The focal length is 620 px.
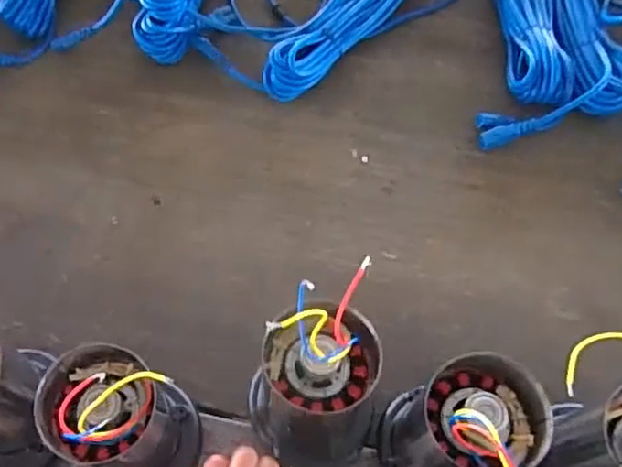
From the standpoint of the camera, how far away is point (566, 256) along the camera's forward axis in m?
0.714

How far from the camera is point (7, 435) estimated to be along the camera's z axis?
0.552 m

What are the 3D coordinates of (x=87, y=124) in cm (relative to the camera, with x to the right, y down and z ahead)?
(-28.6, -13.7, 77.1)

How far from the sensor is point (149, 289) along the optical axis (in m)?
0.670

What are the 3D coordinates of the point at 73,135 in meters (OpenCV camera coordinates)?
(-0.300, -0.122, 0.760)

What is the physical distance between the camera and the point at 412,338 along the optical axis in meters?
0.663

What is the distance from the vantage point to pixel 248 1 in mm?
880

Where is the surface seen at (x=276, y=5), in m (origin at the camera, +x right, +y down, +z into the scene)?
(-0.052, -0.306, 0.868)

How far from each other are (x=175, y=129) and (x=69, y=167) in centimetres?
13.6

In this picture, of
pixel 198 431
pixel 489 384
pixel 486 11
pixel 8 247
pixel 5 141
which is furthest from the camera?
pixel 486 11

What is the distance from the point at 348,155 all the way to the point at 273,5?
257 mm

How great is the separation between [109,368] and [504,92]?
1.901 feet

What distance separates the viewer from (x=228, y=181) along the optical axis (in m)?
0.718

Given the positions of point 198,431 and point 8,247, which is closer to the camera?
point 198,431

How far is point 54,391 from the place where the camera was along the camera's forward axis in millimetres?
468

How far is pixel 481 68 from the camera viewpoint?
2.703 ft

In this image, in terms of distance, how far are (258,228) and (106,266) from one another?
0.179 m

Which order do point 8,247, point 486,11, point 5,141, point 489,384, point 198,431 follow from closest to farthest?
point 489,384 < point 198,431 < point 8,247 < point 5,141 < point 486,11

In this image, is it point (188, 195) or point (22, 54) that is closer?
point (188, 195)

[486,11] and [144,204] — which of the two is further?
[486,11]

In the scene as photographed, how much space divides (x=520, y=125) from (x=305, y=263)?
1.013 feet

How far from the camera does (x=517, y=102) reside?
79.6 centimetres

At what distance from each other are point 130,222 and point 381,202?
0.291m
